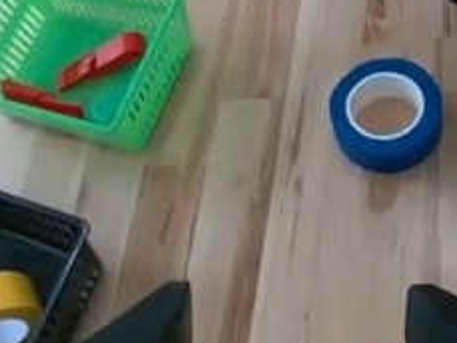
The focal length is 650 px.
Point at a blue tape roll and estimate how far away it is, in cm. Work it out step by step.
Location: (386, 76)
Edge pixels: (386, 58), (386, 172)
Size in the image = 172 − 58 = 114 px
Actual size ≈ 6.6 cm
Depth = focal length × actual size ÷ size in the image = 650 × 6.6 ÷ 114 = 37.6 cm
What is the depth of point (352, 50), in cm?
41.5
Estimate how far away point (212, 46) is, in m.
0.446
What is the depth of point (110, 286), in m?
0.395
